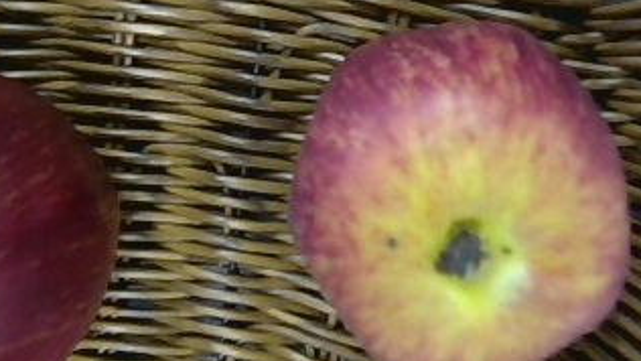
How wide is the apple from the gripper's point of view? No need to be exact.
6 centimetres.

